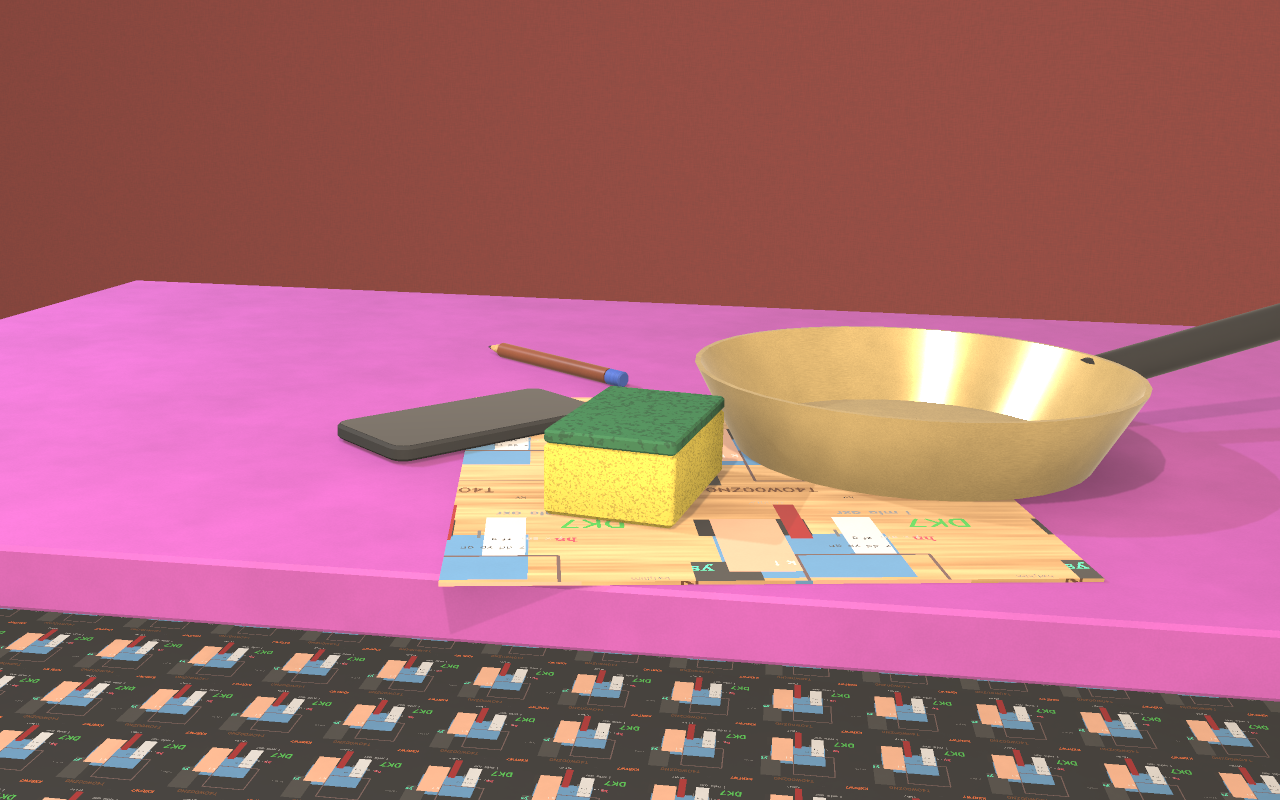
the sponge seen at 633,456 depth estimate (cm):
56
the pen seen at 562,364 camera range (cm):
86
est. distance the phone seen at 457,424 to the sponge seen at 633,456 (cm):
17
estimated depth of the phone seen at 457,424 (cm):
69
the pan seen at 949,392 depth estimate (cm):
78
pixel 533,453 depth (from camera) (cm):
67
